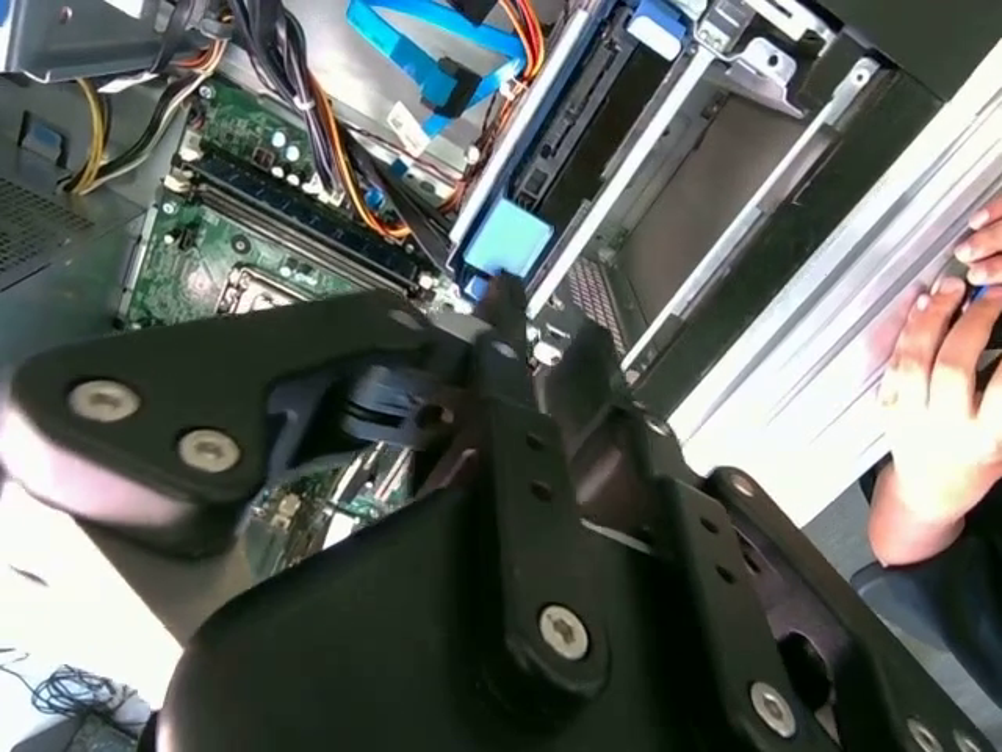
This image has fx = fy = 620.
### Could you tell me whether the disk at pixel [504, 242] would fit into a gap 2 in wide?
Yep.

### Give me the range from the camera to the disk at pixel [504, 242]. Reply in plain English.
The z-distance from the camera to the disk at pixel [504, 242] is 8.7 in.

